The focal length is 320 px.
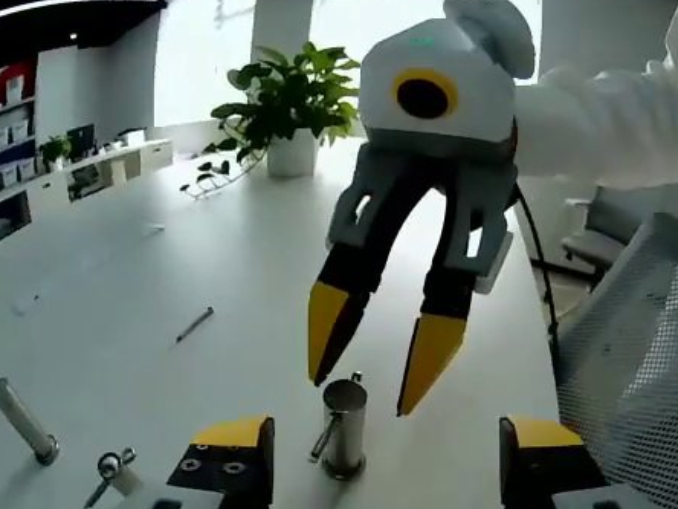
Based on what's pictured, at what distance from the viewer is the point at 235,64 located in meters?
2.77

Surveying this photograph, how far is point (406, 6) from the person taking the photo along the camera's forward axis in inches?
74.54

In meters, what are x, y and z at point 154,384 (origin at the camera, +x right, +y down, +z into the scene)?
(-0.145, 0.094, 0.204)

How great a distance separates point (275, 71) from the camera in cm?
72.1

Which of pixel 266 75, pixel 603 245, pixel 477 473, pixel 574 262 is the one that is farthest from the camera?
pixel 574 262

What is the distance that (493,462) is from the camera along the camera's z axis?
15.2cm

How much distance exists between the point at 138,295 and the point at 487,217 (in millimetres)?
349

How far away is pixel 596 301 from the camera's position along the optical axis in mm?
216

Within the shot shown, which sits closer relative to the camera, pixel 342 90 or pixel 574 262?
pixel 342 90

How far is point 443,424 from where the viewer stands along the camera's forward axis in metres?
0.18

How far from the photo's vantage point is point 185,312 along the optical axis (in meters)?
0.29

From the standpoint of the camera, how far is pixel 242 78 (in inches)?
28.02

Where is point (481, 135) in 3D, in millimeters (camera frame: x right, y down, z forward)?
(63, -56, 130)

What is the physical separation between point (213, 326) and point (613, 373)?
1.130 feet

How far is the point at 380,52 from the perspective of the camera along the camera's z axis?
118 millimetres

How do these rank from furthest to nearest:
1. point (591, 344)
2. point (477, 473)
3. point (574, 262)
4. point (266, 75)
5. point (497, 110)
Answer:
point (574, 262) → point (266, 75) → point (591, 344) → point (477, 473) → point (497, 110)

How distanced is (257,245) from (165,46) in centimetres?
427.9

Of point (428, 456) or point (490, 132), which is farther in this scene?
point (428, 456)

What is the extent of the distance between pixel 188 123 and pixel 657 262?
13.146 feet

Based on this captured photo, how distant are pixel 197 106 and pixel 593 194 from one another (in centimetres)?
387.2

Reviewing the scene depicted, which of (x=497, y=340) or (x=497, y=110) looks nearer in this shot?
(x=497, y=110)

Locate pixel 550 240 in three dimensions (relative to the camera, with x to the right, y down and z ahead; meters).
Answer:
(1.547, -0.130, 2.018)

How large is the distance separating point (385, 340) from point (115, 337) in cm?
25.7
